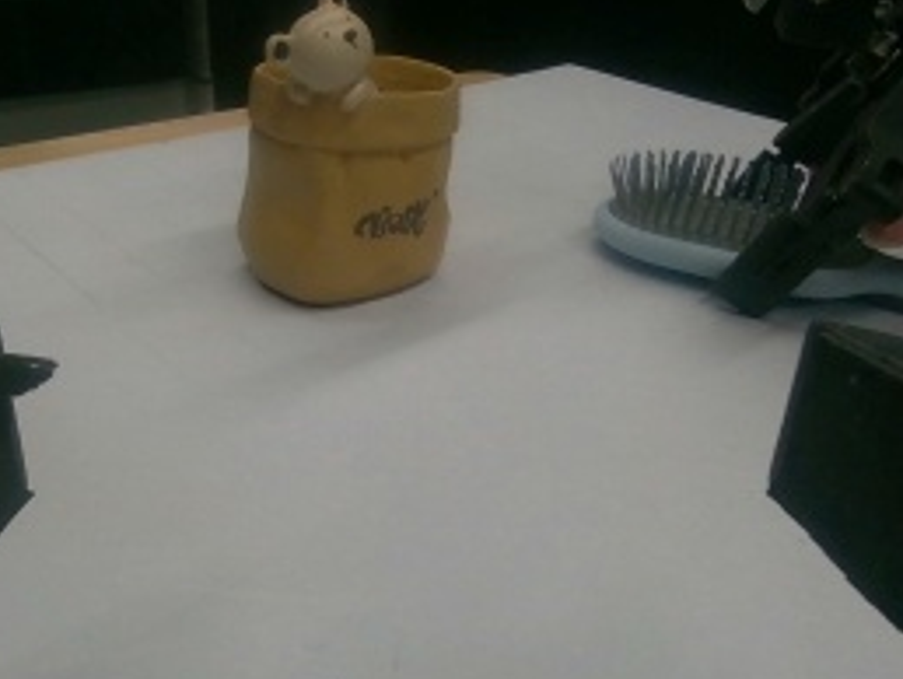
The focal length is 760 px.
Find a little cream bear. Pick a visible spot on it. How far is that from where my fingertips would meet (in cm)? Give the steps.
Where the fingertips would meet: pixel (394, 359), depth ≈ 10.8 cm
Little cream bear: pixel (320, 43), depth ≈ 30.5 cm
Forward = object depth − fingertip depth = 30.5 − 10.8 = 19.7 cm
Right of the fingertips ≈ -2.1 cm
Down from the fingertips ≈ -13.6 cm
Distance = √(forward² + right² + down²) = √(19.7² + (-2.1)² + (-13.6)²) = 24.0 cm
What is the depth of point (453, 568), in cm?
24.8
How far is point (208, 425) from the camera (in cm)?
30.0
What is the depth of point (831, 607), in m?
0.239
